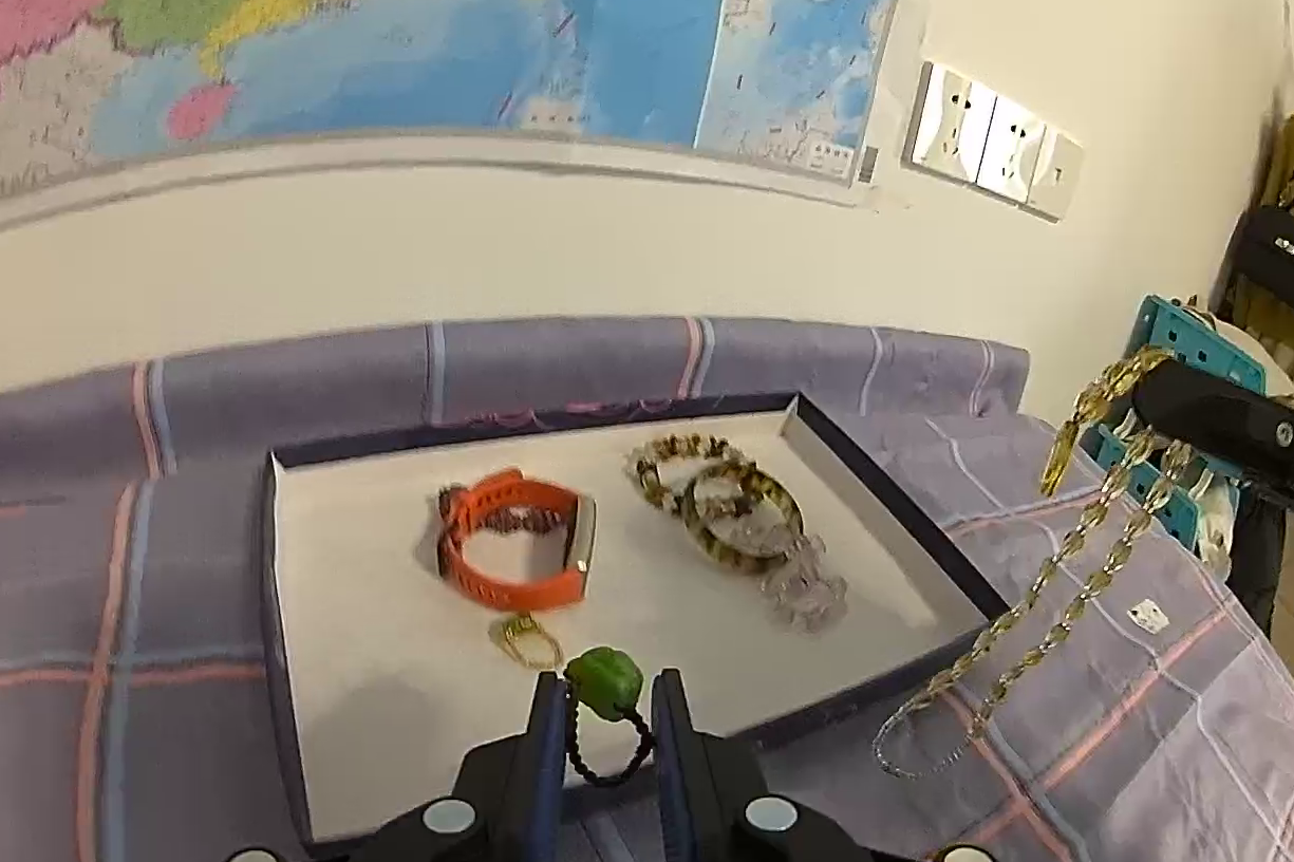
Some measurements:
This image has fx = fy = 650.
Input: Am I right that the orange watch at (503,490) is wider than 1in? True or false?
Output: True.
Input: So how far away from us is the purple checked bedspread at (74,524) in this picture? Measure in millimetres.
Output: 238mm, roughly.
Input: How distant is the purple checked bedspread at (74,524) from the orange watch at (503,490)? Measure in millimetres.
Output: About 218mm.
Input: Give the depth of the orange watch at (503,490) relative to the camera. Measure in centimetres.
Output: That's 28.4cm.
